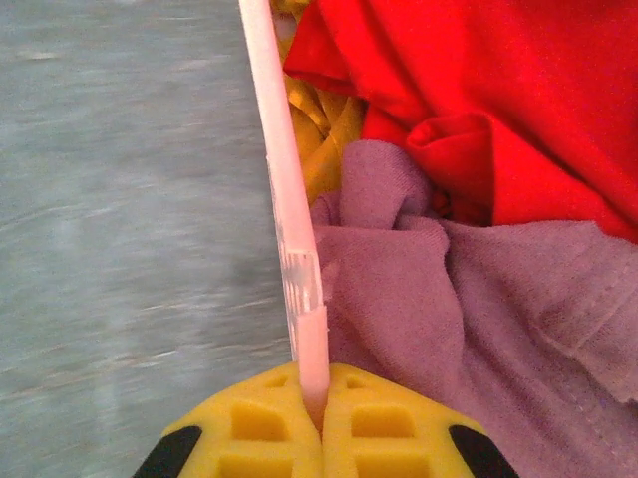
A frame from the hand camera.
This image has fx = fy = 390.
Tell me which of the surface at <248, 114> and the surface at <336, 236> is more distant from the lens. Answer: the surface at <248, 114>
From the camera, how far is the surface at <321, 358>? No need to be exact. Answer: 74 mm
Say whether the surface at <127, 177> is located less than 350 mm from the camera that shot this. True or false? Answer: true
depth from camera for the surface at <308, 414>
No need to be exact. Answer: 69 mm
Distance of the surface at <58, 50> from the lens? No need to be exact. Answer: 157 mm
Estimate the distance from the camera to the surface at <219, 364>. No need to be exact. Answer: 154 mm
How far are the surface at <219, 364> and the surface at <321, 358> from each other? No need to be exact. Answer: 95 mm
